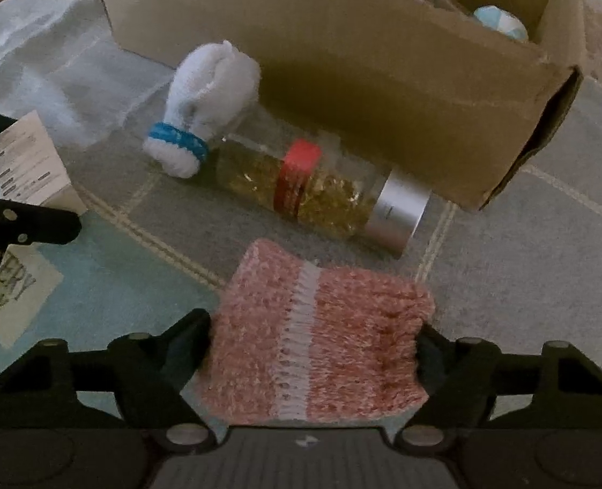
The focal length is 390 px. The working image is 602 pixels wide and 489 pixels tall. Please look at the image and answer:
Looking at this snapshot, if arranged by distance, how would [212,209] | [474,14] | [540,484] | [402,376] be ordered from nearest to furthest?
[540,484], [402,376], [212,209], [474,14]

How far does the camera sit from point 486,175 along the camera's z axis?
0.175 metres

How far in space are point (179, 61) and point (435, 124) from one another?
0.172 meters

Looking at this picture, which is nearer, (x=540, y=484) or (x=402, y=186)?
(x=540, y=484)

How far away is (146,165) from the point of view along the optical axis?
0.698ft

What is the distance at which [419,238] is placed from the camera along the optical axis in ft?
0.641

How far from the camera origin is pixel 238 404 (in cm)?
11.5

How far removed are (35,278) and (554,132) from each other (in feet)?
0.847

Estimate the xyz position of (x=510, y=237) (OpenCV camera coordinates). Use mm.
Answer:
(114, -3, 197)

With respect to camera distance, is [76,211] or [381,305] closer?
[381,305]

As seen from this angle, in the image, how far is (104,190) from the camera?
0.205 meters

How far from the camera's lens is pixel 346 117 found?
0.194 m

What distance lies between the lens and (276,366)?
11.8 cm

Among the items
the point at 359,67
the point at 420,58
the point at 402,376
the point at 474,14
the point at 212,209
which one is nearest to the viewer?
the point at 402,376

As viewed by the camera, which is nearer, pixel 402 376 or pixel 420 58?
pixel 402 376

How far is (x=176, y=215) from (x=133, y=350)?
12.1 centimetres

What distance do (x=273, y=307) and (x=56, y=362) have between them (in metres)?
0.069

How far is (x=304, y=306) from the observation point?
0.415 ft

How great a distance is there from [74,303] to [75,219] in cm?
4.2

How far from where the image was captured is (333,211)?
166 millimetres

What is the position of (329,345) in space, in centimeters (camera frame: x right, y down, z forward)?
(0.9, 3.2, 12.2)

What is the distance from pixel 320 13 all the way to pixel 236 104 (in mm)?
53

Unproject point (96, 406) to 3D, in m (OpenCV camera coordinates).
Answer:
(-0.088, 0.071, 0.146)
